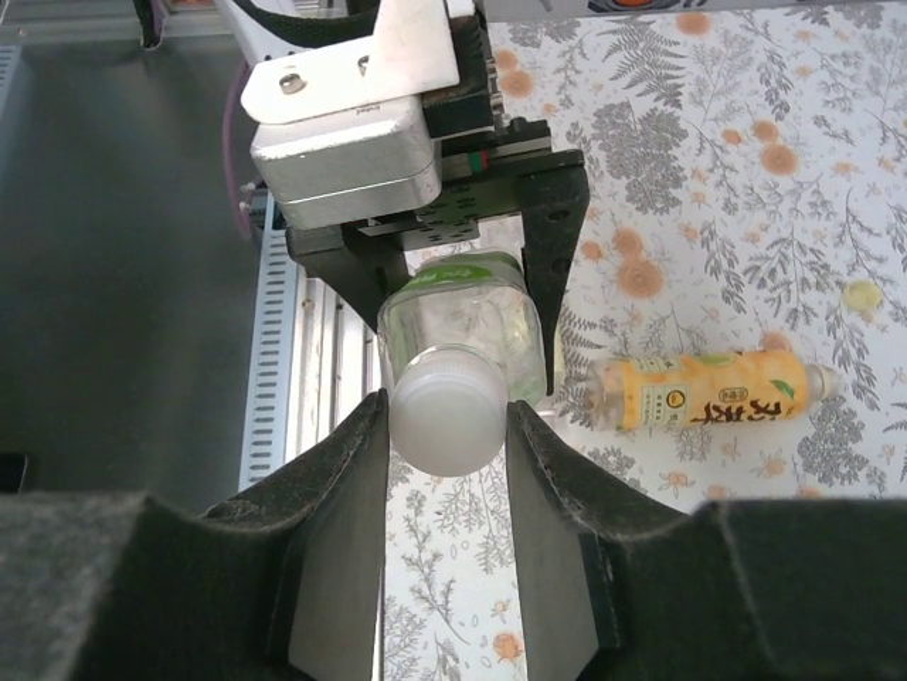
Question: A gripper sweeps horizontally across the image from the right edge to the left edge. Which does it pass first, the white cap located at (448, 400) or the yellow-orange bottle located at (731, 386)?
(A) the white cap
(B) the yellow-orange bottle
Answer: (B) the yellow-orange bottle

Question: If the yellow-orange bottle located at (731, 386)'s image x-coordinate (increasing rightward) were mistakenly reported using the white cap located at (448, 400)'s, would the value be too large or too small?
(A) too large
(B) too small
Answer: (B) too small

